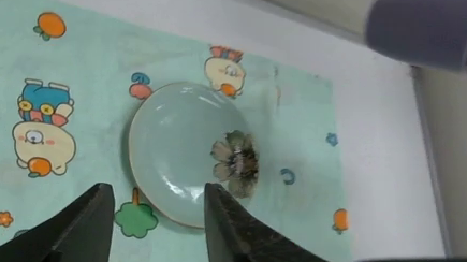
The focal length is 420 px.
> hmm, the plate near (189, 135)... left of my hand or right?
Right.
> How far forward, along the gripper's axis, is the plate from the tips of the jaws?
29.3 centimeters.
> Exercise: find the lateral displacement from the fingertips to the purple-grey mug.
Right: 26.2 centimeters.
> The purple-grey mug — how far ahead of the fingertips along the approach axis?
27.5 centimeters.
